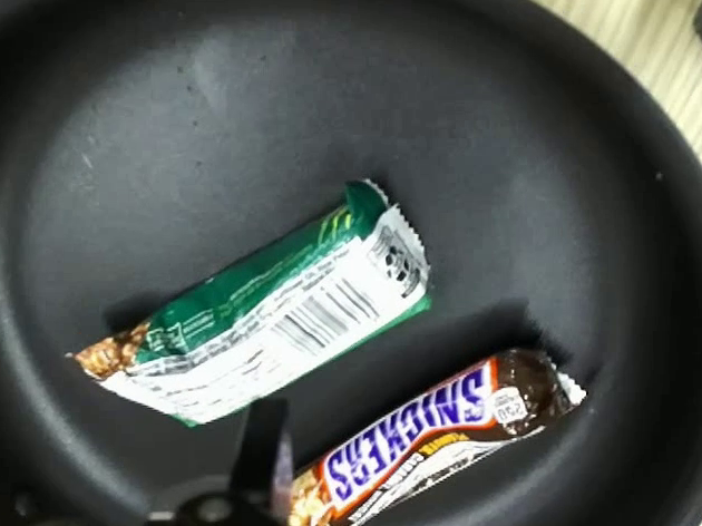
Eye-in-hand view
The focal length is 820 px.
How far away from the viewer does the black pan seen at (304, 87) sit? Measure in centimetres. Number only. 25.9
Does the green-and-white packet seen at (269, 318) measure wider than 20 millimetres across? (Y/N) Y
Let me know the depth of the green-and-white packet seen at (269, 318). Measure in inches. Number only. 10.5
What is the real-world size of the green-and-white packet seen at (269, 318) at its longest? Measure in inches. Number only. 4.7
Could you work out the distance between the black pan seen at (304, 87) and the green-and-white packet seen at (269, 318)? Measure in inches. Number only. 2.9
